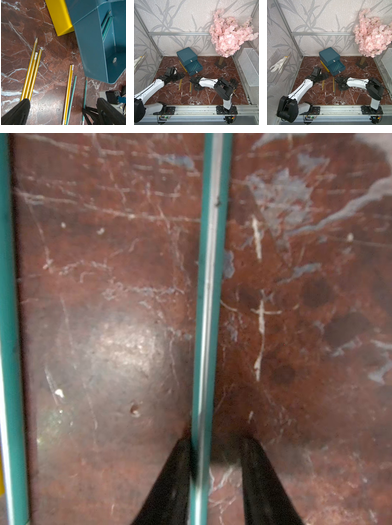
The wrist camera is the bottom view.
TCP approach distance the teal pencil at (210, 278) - 0.010 metres
